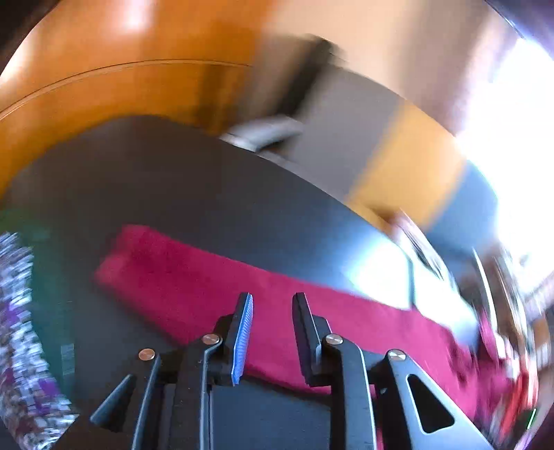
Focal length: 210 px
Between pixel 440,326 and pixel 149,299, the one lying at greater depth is pixel 440,326.
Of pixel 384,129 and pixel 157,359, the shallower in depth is pixel 157,359.
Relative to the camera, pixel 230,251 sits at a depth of 283 mm.
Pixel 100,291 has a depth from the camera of 181 mm.
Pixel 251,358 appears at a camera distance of 195 mm.
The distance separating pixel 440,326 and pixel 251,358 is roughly 356 mm.
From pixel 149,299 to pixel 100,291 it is 64 mm.
